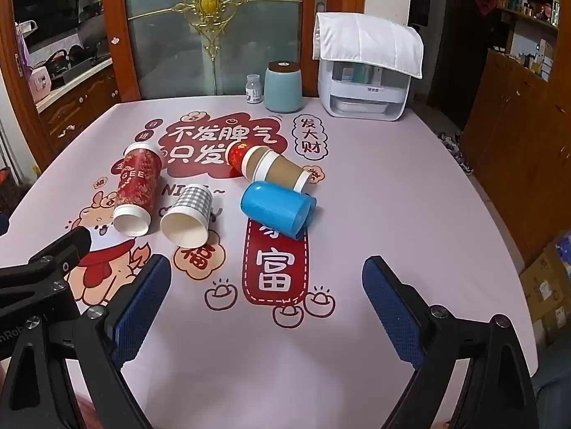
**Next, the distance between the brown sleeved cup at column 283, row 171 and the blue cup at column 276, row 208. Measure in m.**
0.083 m.

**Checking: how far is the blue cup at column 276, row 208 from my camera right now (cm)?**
36.2 cm.

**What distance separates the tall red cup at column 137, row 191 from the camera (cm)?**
37.2 cm.

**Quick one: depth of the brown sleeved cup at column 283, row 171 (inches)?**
16.5 in.

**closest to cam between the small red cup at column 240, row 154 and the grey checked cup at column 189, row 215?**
The grey checked cup.

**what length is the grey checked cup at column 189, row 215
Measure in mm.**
99 mm.

